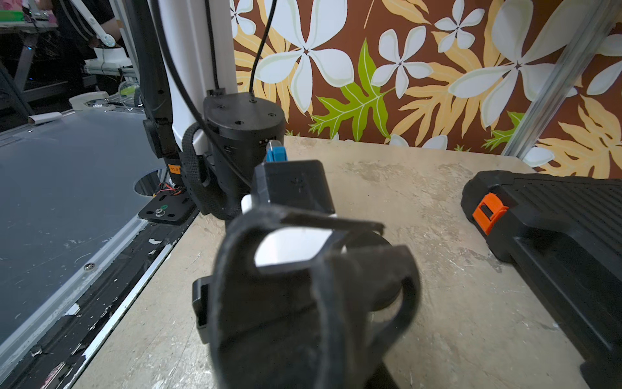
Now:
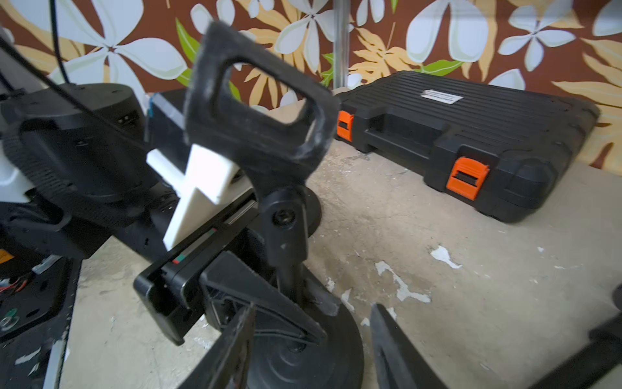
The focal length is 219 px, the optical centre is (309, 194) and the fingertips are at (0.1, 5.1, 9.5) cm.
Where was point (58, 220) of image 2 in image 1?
[203, 180]
